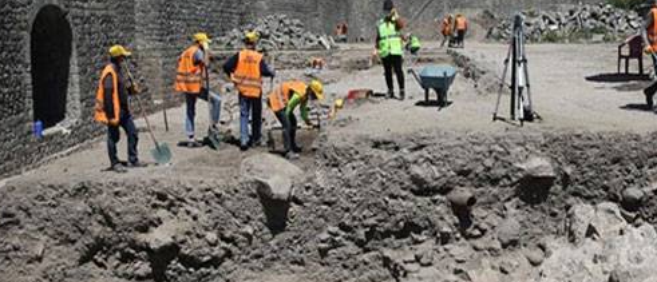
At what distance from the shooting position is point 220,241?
322 inches

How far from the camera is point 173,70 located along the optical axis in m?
20.9

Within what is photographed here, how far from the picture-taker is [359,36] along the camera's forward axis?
1699 inches

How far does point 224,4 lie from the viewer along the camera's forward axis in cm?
2475

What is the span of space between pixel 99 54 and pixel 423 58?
24.5 feet

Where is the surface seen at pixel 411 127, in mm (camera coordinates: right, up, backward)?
(881, 142, -8842)

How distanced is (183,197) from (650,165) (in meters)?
4.58

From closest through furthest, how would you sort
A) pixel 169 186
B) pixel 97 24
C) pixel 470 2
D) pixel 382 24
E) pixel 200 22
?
pixel 169 186, pixel 382 24, pixel 97 24, pixel 200 22, pixel 470 2

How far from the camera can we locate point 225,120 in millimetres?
13694

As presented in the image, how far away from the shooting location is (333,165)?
8402 millimetres

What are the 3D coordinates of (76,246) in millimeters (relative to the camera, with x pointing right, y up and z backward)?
(-2361, -992, -8160)

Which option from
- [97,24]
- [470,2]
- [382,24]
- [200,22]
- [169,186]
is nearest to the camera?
[169,186]

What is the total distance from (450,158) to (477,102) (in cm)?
325

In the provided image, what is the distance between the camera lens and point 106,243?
818 cm

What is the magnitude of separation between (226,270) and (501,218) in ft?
8.96

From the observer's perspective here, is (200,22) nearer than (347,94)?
No

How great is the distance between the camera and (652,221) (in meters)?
8.10

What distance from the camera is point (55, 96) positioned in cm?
1702

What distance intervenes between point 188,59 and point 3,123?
505cm

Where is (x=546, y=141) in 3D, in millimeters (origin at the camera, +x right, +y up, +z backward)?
(2187, -1, -8278)

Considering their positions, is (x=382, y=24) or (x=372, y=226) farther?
(x=382, y=24)

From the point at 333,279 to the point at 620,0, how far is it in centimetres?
3541

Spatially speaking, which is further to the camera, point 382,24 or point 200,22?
point 200,22
